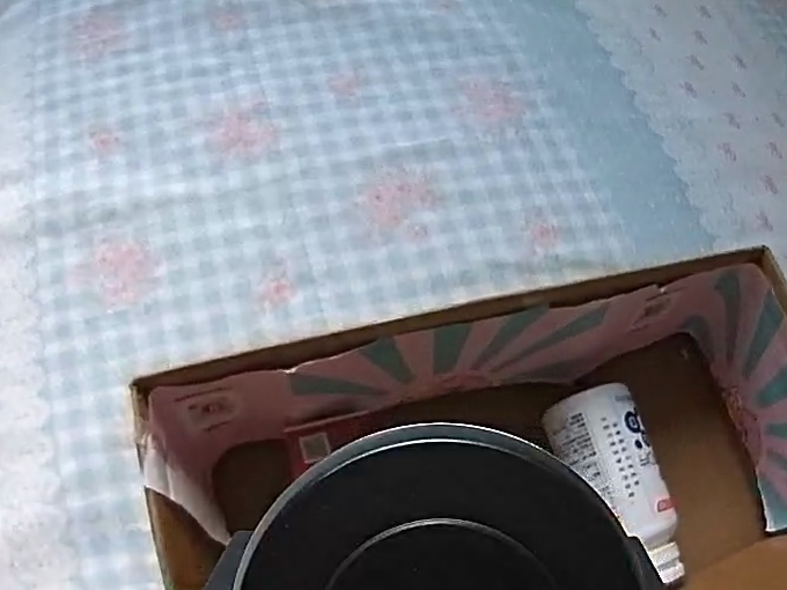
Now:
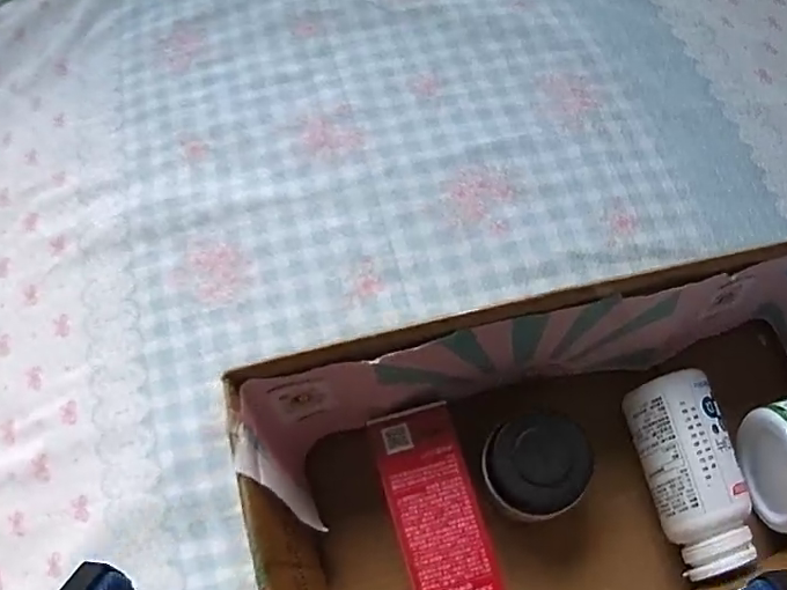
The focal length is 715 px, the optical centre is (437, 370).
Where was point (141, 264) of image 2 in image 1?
[44, 260]
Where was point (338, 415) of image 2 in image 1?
[249, 425]
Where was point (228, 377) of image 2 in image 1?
[135, 385]
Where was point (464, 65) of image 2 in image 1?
[386, 65]
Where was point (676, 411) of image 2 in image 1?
[597, 427]
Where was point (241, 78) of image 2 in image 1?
[156, 69]
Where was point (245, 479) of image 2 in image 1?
[154, 494]
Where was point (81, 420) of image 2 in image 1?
out of view
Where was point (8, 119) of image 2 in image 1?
out of view
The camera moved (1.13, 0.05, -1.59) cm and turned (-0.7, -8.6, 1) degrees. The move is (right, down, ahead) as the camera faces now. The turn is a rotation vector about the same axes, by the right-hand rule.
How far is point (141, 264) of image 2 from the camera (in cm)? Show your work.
Same point in image 1: (44, 260)
Lens distortion: too large to triangulate
Depth ≈ 42.9 cm
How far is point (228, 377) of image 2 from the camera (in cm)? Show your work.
Same point in image 1: (135, 385)
Lens distortion: too large to triangulate
Depth ≈ 30.0 cm
